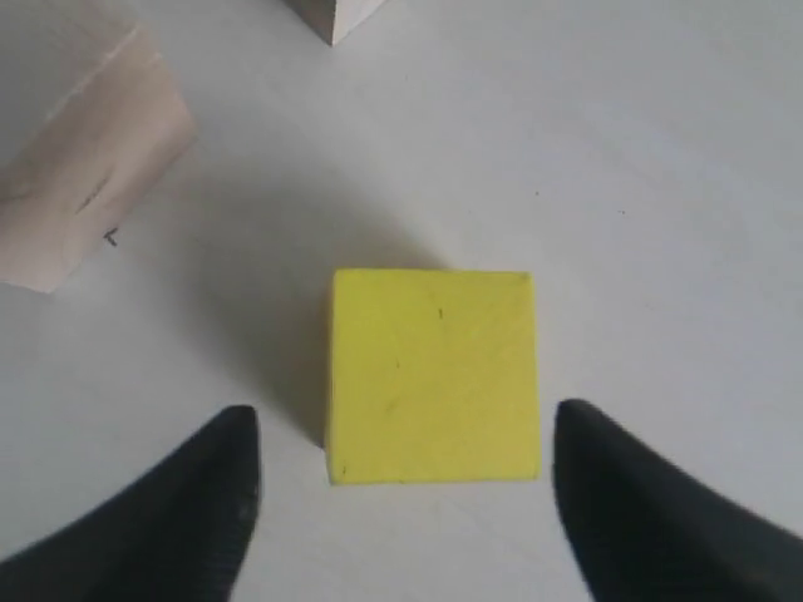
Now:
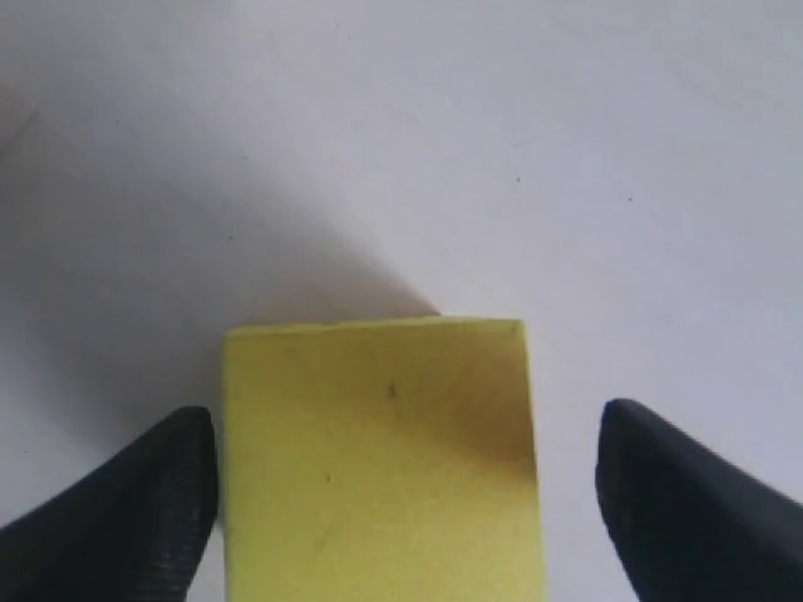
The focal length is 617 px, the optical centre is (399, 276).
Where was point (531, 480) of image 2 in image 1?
[532, 379]
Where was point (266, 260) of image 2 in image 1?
[349, 246]
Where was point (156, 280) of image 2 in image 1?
[272, 256]
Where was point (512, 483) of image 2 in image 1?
[519, 379]
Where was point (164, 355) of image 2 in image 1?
[275, 309]
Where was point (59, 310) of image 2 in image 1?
[206, 273]
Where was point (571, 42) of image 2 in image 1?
[579, 96]
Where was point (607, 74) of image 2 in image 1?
[606, 121]
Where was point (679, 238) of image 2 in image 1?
[661, 245]
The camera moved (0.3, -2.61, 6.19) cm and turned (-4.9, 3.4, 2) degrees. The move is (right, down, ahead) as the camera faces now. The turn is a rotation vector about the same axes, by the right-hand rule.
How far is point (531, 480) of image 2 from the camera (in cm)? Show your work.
In image 1: (532, 379)
Lens distortion: small
With the camera's turn undone = (532, 379) rotated by (4.9, -3.4, -2) degrees = (495, 321)
Disparity in y = 321 - 480 = -159 px
Pixels from centre = 321 - 276 = 45 px
Depth = (focal length × move down - pixels from centre × move ahead) / disparity = (617 × (-2.61) - 45 × 6.19) / (-159) = (-1610.37 - 278.55) / (-159) = -1888.92 / (-159) = 11.9 cm
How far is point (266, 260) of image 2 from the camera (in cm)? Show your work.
In image 1: (349, 246)
Lens distortion: small
With the camera's turn undone = (349, 246) rotated by (4.9, -3.4, -2) degrees = (309, 195)
Disparity in y = 195 - 260 = -65 px
Pixels from centre = 195 - 276 = -81 px
Depth = (focal length × move down - pixels from centre × move ahead) / disparity = (617 × (-2.61) - (-81) × 6.19) / (-65) = (-1610.37 - (-501.39)) / (-65) = -1108.98 / (-65) = 17.1 cm
